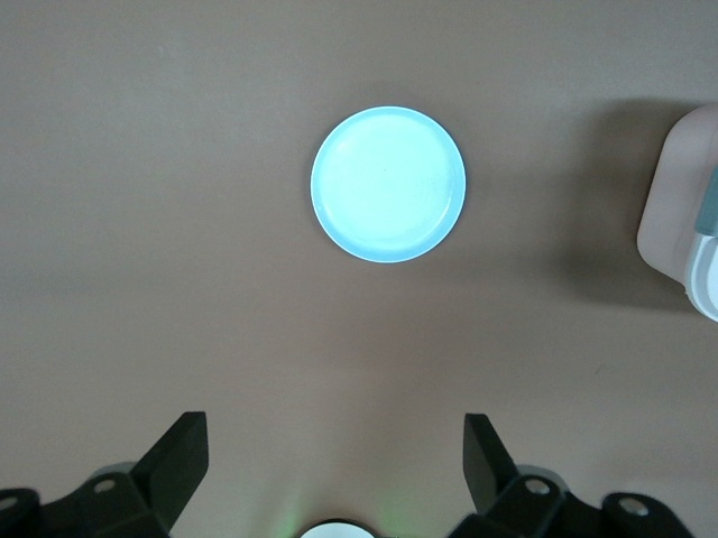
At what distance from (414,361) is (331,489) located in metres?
0.257

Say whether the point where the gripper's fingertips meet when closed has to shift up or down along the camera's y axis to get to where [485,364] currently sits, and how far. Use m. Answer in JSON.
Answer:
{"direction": "down", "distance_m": 0.066}

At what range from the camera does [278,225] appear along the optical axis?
0.559m

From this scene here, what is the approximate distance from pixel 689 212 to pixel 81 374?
31.28 inches

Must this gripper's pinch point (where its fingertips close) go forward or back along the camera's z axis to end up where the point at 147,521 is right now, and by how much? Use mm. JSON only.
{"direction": "back", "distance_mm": 80}

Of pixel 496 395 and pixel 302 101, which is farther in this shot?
pixel 496 395

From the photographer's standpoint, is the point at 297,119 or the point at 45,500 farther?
the point at 45,500

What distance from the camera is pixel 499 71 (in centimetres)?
50.0

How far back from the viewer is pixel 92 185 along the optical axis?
54.9cm

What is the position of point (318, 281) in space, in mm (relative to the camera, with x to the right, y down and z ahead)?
(-59, 11, 580)

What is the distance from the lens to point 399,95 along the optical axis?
20.07 inches

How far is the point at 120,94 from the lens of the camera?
517 mm

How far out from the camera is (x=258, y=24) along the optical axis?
1.610 feet

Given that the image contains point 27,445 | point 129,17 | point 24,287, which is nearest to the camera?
point 129,17

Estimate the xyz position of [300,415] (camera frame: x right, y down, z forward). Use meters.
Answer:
(-0.092, 0.209, 0.641)

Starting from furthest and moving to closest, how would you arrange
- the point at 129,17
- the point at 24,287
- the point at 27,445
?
1. the point at 27,445
2. the point at 24,287
3. the point at 129,17

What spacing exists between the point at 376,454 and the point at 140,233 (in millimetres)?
461

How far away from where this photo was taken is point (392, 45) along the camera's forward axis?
494mm

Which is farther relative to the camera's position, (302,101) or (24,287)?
(24,287)

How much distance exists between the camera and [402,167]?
0.529m

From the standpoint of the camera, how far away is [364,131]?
515 millimetres

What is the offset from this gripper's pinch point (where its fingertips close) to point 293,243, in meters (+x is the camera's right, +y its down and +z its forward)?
(-0.079, -0.101, 0.401)

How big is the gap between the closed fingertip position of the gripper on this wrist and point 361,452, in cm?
53.6

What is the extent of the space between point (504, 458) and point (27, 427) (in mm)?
793

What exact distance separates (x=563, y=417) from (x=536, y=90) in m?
0.454

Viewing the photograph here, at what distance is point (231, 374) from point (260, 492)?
212mm

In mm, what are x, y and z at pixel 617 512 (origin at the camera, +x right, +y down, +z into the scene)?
(56, 52, 94)
